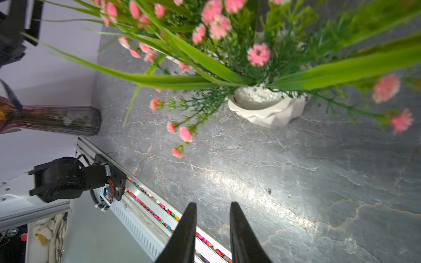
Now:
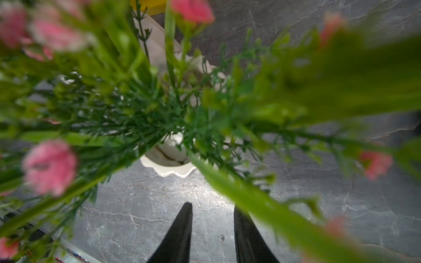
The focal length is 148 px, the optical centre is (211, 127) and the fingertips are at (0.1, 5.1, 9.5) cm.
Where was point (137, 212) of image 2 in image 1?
[197, 163]
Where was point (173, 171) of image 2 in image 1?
[254, 113]
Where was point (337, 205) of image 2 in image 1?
[391, 176]
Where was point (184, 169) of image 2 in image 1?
[265, 112]
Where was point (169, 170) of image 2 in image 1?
[252, 113]
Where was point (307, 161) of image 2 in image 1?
[364, 134]
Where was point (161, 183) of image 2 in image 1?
[220, 142]
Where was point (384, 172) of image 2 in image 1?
out of view
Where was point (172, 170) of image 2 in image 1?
[254, 113]
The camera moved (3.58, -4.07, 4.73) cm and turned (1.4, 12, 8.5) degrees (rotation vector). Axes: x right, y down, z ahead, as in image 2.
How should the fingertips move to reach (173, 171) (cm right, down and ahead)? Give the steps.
In image 1: (254, 113)
Lens distortion: small, but non-square pixels can throw off triangulation
Depth by eye ≈ 10.2 cm
Right of the camera ≈ -2.6 cm
Down from the camera ≈ 2.8 cm
From the fingertips = (right, down, depth) − fingertips = (-2.6, 2.8, 10.2) − (0.1, 5.1, 9.5) = (-2.7, -2.3, 0.7) cm
Between the fingers? no
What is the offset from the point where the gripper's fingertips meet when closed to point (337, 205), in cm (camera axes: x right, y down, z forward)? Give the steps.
In image 1: (391, 176)
Lens distortion: small
Without the rotation = (391, 176) rotated by (-1.4, -12, -8.5) degrees = (334, 150)
Parallax in y = 150 − 205 = -55 px
Pixels from centre = 150 − 127 = 23 px
Depth = (focal length × move down − pixels from centre × move ahead) ÷ parallax = (148 × (-4.07) − 23 × 4.73) ÷ (-55) = (-602.36 − 108.79) ÷ (-55) = -711.15 ÷ (-55) = 12.9 cm
Right of the camera ≈ 11.0 cm
Down from the camera ≈ 6.3 cm
From the fingertips = (right, down, depth) − fingertips = (11.0, 6.3, 12.9) − (0.1, 5.1, 9.5) = (10.9, 1.2, 3.4) cm
Between the fingers? no
